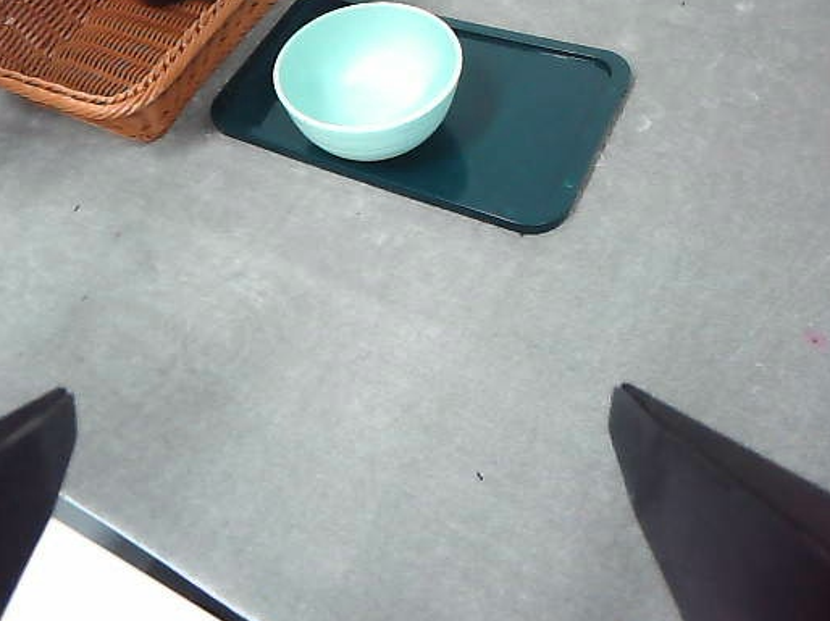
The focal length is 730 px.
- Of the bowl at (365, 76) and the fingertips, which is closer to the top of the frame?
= the bowl at (365, 76)
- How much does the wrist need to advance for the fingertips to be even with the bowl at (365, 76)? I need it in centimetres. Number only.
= 40.7
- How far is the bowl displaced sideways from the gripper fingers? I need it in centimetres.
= right by 1.6
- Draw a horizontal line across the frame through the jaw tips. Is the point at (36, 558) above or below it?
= below
